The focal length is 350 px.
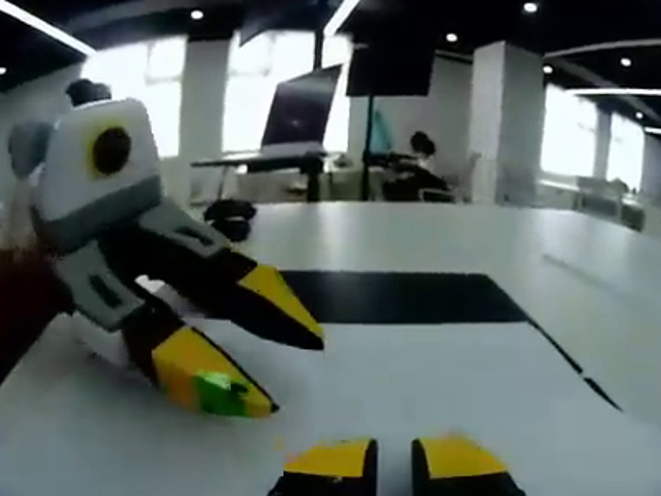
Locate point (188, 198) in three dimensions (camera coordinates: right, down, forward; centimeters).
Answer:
(-184.8, -65.6, 426.6)

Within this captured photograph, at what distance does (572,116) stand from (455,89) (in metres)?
1.891

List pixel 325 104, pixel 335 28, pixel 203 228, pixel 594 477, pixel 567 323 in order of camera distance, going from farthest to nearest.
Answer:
1. pixel 335 28
2. pixel 325 104
3. pixel 567 323
4. pixel 203 228
5. pixel 594 477

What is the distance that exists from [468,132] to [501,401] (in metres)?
4.876

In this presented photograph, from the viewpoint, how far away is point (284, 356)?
0.663 ft

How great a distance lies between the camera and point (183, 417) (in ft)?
0.474

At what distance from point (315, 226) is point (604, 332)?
44.4 cm

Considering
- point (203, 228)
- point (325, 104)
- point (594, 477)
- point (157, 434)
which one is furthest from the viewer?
point (325, 104)

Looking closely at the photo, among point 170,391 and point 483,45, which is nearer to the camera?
point 170,391

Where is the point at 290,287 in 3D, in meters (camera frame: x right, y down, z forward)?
(-0.036, 0.035, 0.312)

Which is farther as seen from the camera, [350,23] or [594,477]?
[350,23]

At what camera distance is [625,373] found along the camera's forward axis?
0.507 ft

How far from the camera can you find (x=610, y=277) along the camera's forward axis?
13.05 inches

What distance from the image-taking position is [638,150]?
431.3cm

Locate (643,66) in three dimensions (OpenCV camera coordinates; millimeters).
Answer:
(3968, -2651, 2802)

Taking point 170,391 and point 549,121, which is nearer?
point 170,391

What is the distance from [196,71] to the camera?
3897 mm

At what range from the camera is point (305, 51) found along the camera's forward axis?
4.059m

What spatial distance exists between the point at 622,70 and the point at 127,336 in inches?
225.74

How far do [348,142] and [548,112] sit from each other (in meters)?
2.887

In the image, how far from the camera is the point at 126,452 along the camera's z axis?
4.67 inches

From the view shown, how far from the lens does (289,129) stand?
0.936 metres

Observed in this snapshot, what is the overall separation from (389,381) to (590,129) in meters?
5.987
